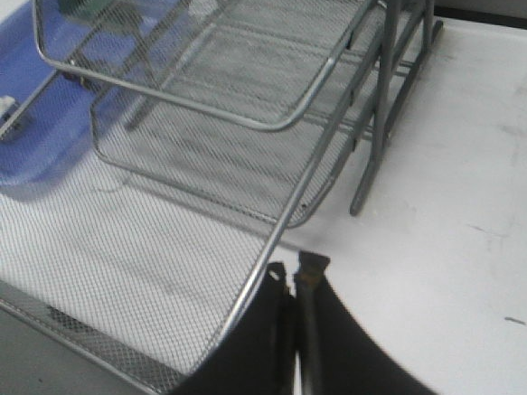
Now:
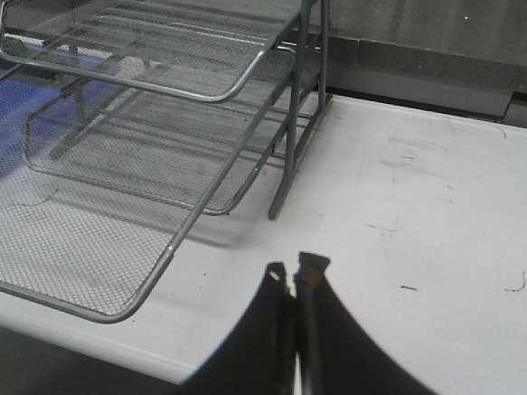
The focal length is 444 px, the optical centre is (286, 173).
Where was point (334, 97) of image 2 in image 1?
[445, 22]
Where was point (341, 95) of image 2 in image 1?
[456, 18]
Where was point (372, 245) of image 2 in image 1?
[476, 257]
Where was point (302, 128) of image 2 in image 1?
[402, 78]
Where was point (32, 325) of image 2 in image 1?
[115, 335]
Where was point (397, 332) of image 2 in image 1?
[494, 384]
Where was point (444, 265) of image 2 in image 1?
out of view
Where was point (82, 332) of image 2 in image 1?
[159, 347]
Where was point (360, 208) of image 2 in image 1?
[464, 201]
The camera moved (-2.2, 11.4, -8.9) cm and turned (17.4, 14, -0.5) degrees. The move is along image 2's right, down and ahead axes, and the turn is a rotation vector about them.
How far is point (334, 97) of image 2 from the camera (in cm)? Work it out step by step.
Same point in image 1: (445, 22)
Lens distortion: small
Corrected for the turn = (445, 22) rotated by (-17.4, -14, 0.5) degrees = (325, 168)
Parallax in y = 168 - 97 = 71 px
Pixels from centre = 168 - 173 = -5 px
Depth = (focal length · move down - pixels from centre · move ahead) / parallax = (444 · 11.4 - (-5) · (-8.9)) / 71 = (5061.6 - 44.5) / 71 = 5017.1 / 71 = 70.7 cm
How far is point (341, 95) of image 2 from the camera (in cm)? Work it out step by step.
Same point in image 1: (456, 18)
Lens distortion: small
Corrected for the turn = (456, 18) rotated by (-17.4, -14, 0.5) degrees = (334, 165)
Parallax in y = 165 - 95 = 70 px
Pixels from centre = 165 - 173 = -8 px
Depth = (focal length · move down - pixels from centre · move ahead) / parallax = (444 · 11.4 - (-8) · (-8.9)) / 70 = (5061.6 - 71.2) / 70 = 4990.4 / 70 = 71.3 cm
